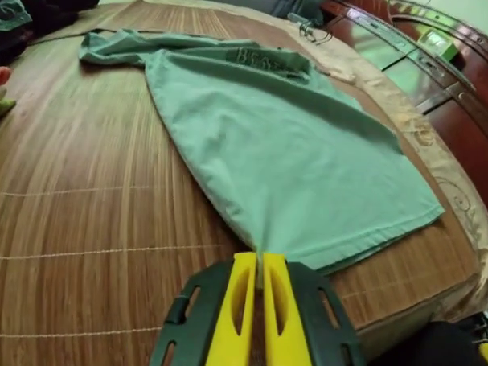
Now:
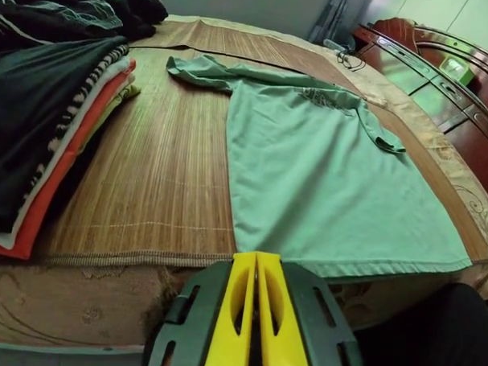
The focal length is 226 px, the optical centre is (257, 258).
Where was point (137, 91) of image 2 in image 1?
[10, 106]
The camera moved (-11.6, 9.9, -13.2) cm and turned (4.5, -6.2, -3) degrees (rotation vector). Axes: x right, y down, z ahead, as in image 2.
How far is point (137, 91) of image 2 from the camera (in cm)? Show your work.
Match in image 1: (10, 106)
Lens distortion: too large to triangulate
Depth ≈ 36.7 cm
